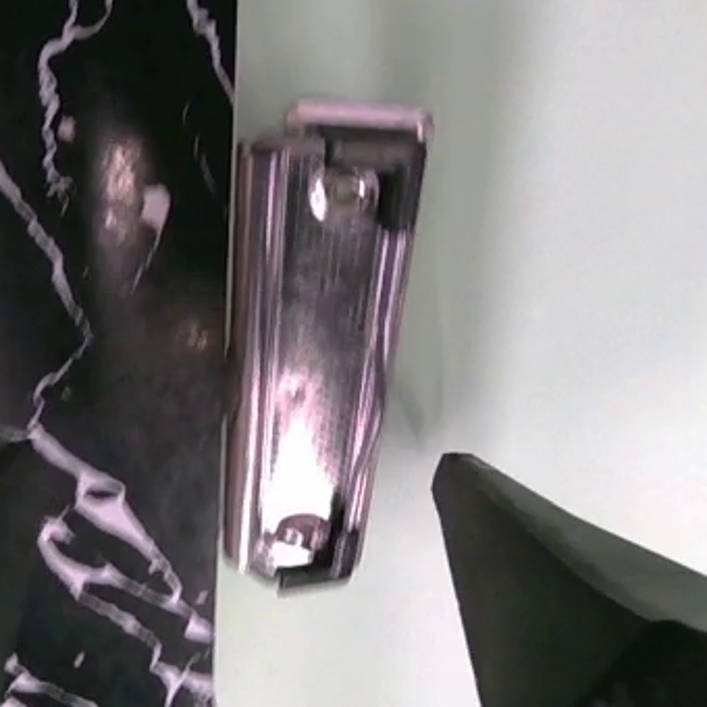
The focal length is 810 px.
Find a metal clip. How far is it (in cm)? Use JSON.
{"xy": [325, 186], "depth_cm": 12.4}
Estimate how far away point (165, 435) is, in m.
0.16
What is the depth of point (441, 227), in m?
0.13
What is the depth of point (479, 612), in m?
0.13
